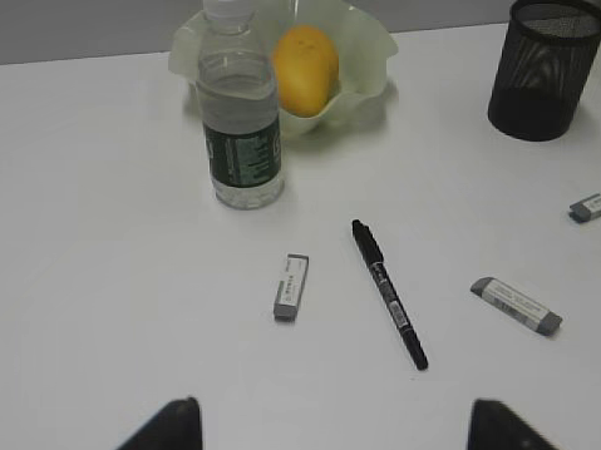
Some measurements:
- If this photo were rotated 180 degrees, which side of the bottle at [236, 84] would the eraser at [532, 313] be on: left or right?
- left
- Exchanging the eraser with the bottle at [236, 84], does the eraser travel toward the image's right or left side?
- left
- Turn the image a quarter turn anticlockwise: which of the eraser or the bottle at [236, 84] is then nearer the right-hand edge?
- the eraser
